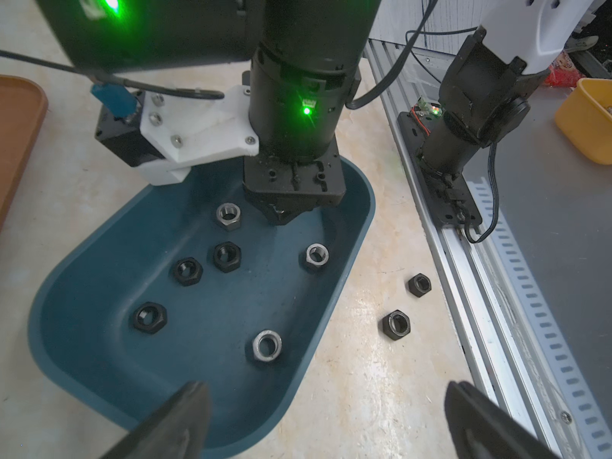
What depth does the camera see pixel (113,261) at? approx. 19.4 cm
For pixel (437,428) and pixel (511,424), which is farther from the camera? pixel (437,428)
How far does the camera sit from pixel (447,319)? approx. 26.1 cm
